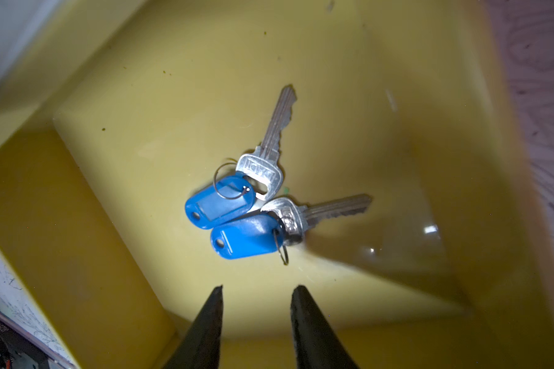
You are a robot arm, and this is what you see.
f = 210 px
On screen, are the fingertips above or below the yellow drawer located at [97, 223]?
below
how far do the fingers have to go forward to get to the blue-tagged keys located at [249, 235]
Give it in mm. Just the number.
30
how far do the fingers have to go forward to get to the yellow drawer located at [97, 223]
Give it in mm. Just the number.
57
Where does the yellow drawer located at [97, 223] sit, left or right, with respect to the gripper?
left
